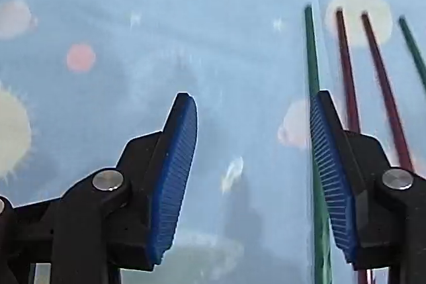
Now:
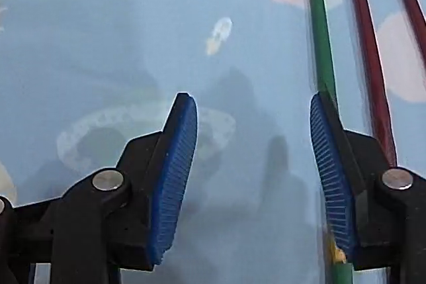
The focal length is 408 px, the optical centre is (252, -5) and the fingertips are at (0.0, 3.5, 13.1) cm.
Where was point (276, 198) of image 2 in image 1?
out of view
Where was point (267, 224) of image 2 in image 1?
out of view
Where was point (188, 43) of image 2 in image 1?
[206, 179]
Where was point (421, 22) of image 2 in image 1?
[407, 160]
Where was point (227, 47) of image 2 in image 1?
[238, 185]
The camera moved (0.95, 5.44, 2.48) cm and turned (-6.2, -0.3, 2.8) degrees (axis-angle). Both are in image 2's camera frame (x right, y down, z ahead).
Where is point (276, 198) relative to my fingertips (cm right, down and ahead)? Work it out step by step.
Match in image 1: out of view, so can't triangulate
Estimated depth ≈ 14.7 cm
Right of the camera ≈ 0.9 cm
Down from the camera ≈ 8.1 cm
Offset = (right, down, depth) - fingertips = (0.9, 8.1, 14.7) - (0.0, 3.5, 13.1) = (0.9, 4.6, 1.6) cm
Would closing now pinch that exact spot? no
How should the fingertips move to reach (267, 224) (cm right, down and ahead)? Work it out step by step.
Match in image 1: out of view, so can't triangulate
Estimated depth ≈ 14.1 cm
Right of the camera ≈ 0.6 cm
Down from the camera ≈ 8.9 cm
Offset = (right, down, depth) - fingertips = (0.6, 8.9, 14.1) - (0.0, 3.5, 13.1) = (0.6, 5.4, 1.0) cm
Would closing now pinch that exact spot? no
